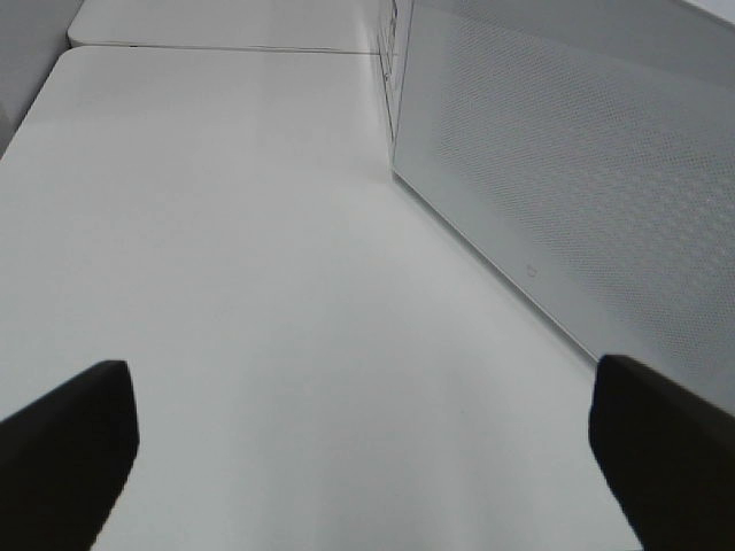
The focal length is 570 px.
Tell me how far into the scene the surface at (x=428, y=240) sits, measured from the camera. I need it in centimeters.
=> 46.8
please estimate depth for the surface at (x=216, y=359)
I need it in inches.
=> 15.1
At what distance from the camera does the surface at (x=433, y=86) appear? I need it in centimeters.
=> 42.6
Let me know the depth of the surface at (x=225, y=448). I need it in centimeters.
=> 34.4
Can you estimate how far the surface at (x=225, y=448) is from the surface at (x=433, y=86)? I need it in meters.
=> 0.289
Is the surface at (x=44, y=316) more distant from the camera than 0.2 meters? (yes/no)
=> yes
